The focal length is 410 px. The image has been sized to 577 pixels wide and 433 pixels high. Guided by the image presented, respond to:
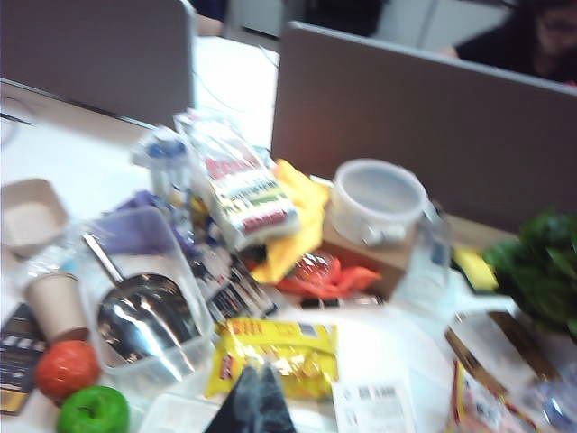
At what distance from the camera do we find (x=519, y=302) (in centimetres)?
55.6

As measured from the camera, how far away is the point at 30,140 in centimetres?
97.7

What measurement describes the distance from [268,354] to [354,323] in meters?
0.186

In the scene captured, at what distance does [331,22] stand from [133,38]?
2608 mm

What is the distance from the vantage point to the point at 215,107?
1.199 meters

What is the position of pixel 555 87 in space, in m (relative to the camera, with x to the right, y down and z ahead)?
(0.428, -0.209, 0.671)

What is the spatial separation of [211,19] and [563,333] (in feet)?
5.042

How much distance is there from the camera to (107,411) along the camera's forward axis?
47.5 cm

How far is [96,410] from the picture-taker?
47.5 centimetres

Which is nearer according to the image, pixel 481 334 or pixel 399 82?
pixel 481 334

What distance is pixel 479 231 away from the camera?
83.9 cm

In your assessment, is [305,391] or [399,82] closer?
[305,391]

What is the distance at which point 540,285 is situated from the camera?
0.516 meters

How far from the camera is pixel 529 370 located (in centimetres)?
57.9

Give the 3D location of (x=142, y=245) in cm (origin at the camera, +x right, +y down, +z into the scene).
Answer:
(-27.2, 5.5, 74.2)

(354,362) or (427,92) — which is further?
(427,92)

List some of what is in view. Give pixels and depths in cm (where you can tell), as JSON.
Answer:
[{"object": "transparent plastic box", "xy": [178, 358]}, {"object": "metal ice scoop", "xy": [143, 315], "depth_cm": 60.8}]

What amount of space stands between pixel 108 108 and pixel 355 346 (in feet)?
2.823
